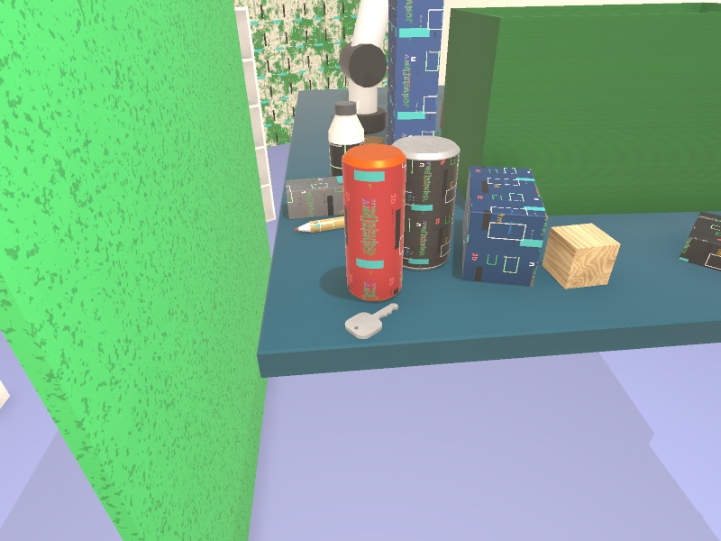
The can seen at (x=428, y=199) appears at a camera distance of 41.4 cm.
Point (x=539, y=177) has a depth from the camera of 53.5 cm.
From the camera's viewpoint, the closer of point (x=53, y=13) and point (x=285, y=244) is point (x=53, y=13).
From the viewpoint of this photo, the box seen at (x=502, y=225) is 40.3 cm away.
As the crow flies, the box seen at (x=502, y=225) to point (x=53, y=13) is 42.0 cm.
The key seen at (x=368, y=322) appears at a camera distance of 38.4 cm.
The distance separating the can seen at (x=428, y=199) and the key seen at (x=368, y=322) is roughly 12.8 cm.
